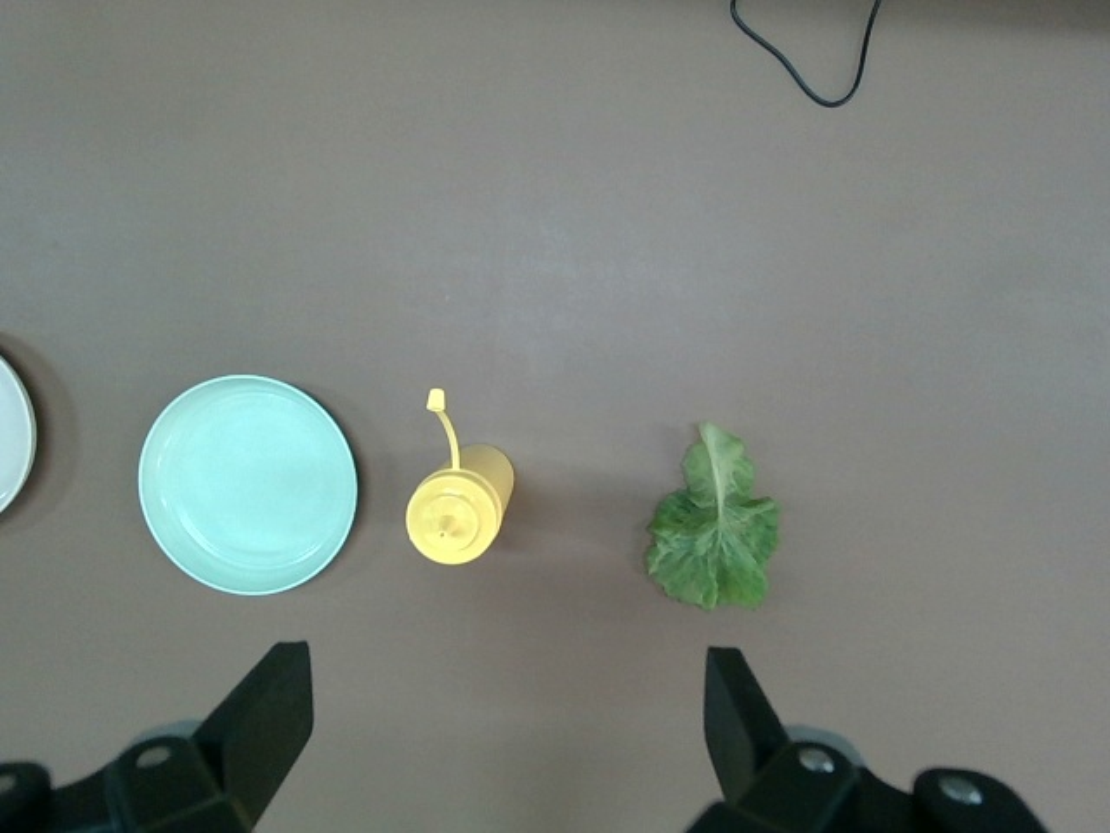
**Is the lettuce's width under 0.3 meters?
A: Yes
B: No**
A

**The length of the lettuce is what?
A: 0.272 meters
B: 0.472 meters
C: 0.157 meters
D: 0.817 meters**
C

